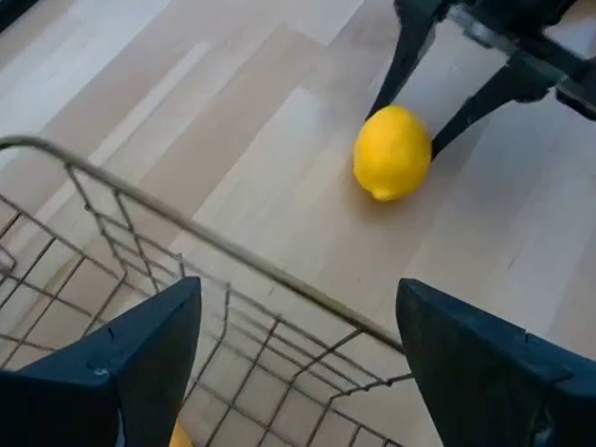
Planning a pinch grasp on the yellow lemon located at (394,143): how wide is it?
5.4 cm
